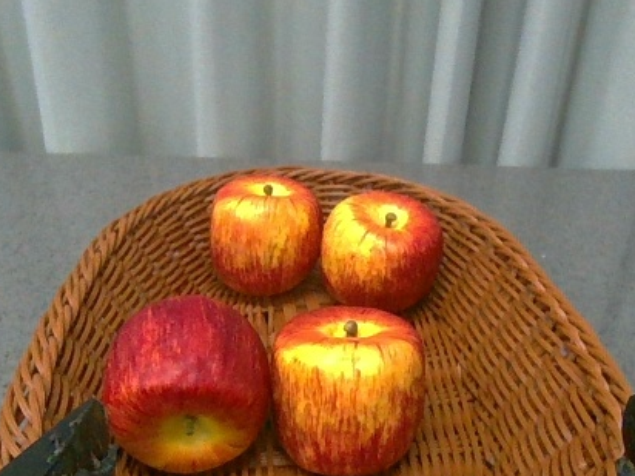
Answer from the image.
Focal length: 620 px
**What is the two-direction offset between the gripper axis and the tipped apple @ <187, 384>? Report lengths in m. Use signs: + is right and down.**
[-0.050, 0.080]

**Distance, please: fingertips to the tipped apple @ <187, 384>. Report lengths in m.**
0.138

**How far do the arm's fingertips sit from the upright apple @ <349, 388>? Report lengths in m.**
0.137

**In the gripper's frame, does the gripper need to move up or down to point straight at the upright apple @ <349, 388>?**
down

